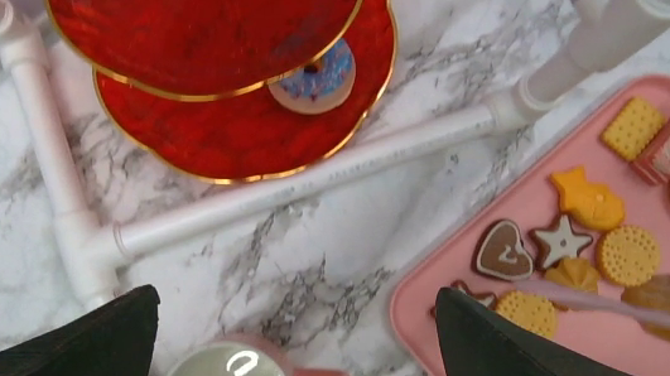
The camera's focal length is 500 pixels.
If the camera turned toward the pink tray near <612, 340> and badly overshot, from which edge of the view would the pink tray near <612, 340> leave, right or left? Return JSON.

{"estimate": "left"}

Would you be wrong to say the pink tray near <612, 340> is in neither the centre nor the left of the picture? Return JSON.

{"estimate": "no"}

